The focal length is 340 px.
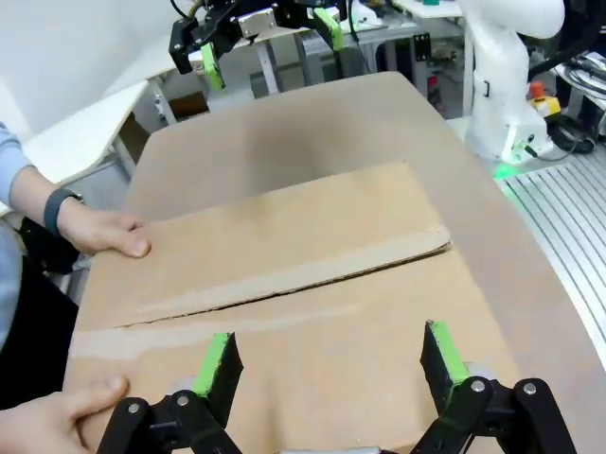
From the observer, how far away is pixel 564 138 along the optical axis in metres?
0.620

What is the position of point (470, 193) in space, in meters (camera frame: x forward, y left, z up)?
(0.418, -0.222, 0.052)

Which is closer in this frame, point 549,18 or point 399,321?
point 399,321

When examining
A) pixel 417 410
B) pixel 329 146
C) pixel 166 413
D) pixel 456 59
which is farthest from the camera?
pixel 456 59

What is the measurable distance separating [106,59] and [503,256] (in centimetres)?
253.5

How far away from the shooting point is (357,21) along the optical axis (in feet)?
4.444

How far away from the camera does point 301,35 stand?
5.230ft

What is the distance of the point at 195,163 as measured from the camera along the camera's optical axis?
59.9 centimetres

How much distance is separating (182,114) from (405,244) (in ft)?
9.098

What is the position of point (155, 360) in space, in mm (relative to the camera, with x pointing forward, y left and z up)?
(234, 113, -99)

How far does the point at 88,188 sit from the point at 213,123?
3.138 feet

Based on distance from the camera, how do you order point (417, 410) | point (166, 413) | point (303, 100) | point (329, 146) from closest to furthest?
point (166, 413)
point (417, 410)
point (329, 146)
point (303, 100)

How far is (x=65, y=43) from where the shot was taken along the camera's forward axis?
1.416 meters

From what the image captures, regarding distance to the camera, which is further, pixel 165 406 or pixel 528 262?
pixel 528 262

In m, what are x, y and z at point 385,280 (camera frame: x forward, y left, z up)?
(0.243, -0.060, -0.035)

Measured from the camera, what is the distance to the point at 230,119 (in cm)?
69.0

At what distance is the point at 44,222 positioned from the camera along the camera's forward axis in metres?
0.332

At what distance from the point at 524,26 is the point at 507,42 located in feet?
0.291

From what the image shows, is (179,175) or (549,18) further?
(179,175)

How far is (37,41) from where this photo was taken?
1.167m

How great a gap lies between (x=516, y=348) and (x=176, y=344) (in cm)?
30.5

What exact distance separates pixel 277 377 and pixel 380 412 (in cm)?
7.0

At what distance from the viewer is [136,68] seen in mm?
1697
